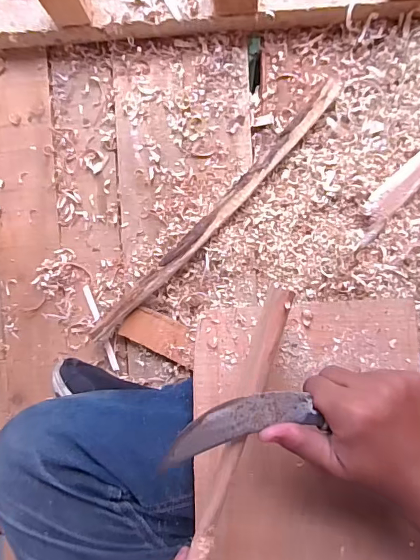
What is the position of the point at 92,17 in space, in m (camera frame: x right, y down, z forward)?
(-0.142, -0.317, 0.555)

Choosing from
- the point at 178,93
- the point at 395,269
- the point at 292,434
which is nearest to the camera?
the point at 292,434

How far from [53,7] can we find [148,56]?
4.65 inches

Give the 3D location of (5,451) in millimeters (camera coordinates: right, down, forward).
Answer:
(-174, 146, 360)

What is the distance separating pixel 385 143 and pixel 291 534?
0.455 m

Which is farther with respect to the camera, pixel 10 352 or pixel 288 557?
pixel 10 352

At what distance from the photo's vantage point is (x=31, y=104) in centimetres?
59.8

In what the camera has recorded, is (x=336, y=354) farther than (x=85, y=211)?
No

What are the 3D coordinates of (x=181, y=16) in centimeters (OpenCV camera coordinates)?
(-3.3, -31.5, 54.5)

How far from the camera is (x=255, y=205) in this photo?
55.6cm

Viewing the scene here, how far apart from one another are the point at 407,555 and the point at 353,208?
1.240 ft

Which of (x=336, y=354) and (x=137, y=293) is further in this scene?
(x=137, y=293)

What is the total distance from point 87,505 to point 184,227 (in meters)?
0.346

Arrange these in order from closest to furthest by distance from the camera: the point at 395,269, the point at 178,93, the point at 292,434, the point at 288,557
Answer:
the point at 292,434, the point at 288,557, the point at 395,269, the point at 178,93

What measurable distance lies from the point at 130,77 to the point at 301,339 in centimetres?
42.0

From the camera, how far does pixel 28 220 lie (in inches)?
23.41

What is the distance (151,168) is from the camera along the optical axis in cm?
57.9

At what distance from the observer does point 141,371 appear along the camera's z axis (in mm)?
567

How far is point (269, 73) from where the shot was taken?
57.0cm

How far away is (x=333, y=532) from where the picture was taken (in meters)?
0.341

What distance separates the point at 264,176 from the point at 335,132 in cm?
10.5

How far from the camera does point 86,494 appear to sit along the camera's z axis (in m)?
0.346

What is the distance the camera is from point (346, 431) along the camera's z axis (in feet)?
0.828
